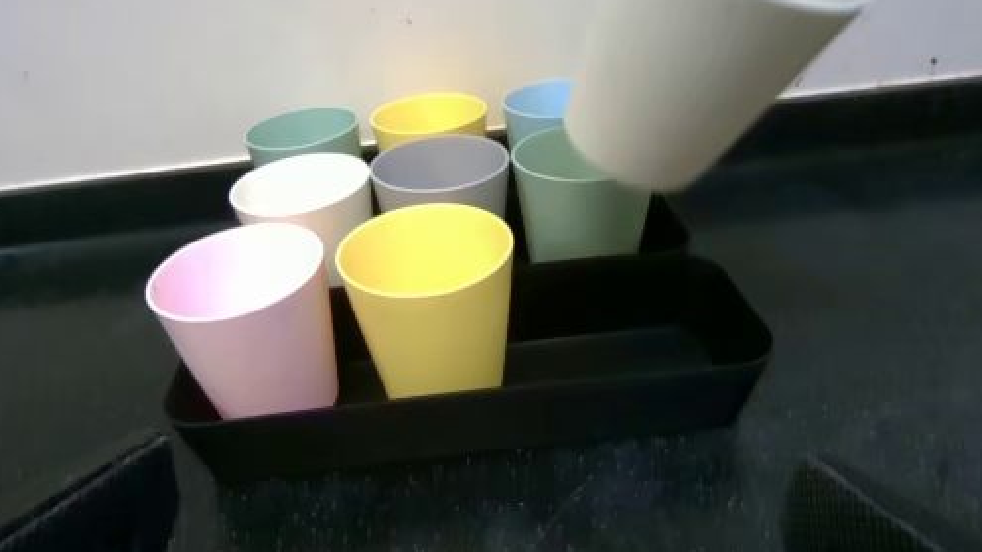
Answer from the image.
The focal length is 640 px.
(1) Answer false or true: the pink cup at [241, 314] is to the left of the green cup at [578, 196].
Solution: true
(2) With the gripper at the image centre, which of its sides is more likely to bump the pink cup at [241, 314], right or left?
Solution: left
